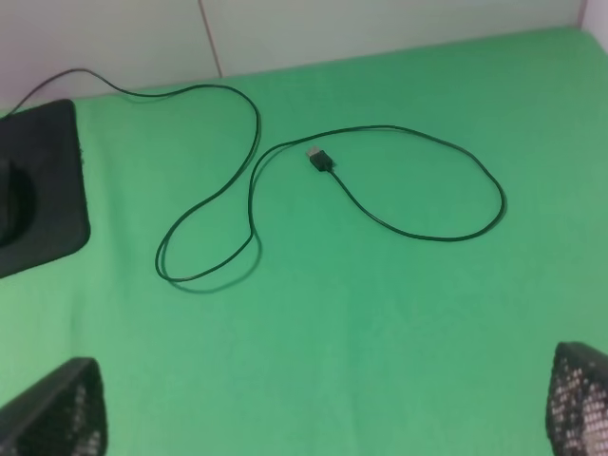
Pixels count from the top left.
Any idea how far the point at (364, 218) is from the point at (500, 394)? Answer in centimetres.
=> 18.3 centimetres.
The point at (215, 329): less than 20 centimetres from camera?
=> No.
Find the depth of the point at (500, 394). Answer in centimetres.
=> 38.9 centimetres.
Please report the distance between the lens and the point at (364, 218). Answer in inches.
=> 19.9 inches.
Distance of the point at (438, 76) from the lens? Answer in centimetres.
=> 63.0 centimetres.
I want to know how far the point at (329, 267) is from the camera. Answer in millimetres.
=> 473 millimetres.
